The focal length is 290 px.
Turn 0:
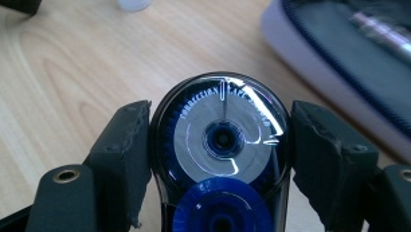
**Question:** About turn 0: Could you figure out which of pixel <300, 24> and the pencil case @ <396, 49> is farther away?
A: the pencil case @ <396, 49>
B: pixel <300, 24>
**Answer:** A: the pencil case @ <396, 49>

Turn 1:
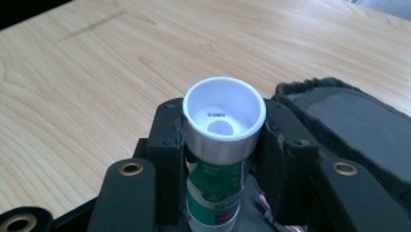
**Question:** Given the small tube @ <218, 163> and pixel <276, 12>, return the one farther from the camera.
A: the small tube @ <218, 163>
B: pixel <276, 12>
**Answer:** B: pixel <276, 12>

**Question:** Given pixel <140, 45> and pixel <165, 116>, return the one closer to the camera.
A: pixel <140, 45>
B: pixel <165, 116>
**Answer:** B: pixel <165, 116>

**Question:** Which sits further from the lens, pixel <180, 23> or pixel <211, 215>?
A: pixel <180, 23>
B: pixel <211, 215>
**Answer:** A: pixel <180, 23>

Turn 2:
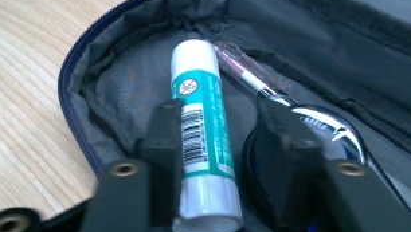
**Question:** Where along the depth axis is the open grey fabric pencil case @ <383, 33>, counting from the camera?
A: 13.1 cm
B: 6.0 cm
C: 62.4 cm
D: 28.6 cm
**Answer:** A: 13.1 cm

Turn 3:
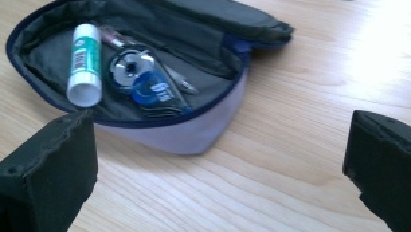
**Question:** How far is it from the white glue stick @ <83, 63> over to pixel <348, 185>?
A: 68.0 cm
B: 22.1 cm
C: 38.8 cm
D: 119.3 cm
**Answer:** B: 22.1 cm

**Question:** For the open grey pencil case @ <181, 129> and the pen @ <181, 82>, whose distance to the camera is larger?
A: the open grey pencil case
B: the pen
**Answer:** B: the pen

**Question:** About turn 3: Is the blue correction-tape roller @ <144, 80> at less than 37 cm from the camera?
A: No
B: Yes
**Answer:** B: Yes

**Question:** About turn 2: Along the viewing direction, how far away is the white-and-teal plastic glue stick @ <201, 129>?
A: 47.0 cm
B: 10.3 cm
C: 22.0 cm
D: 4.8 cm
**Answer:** B: 10.3 cm

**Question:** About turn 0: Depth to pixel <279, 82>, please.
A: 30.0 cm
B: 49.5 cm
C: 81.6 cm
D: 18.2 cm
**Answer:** D: 18.2 cm

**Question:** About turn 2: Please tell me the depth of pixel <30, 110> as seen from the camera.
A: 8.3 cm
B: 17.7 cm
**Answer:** B: 17.7 cm

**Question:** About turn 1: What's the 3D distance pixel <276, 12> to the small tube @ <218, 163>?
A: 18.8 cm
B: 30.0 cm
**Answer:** B: 30.0 cm

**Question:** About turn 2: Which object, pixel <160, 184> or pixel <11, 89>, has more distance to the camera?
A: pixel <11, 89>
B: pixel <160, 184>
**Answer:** A: pixel <11, 89>

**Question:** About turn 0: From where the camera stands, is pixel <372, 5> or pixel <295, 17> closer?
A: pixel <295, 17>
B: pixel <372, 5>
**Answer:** A: pixel <295, 17>

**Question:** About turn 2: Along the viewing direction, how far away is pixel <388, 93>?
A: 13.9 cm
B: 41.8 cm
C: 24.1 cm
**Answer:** A: 13.9 cm

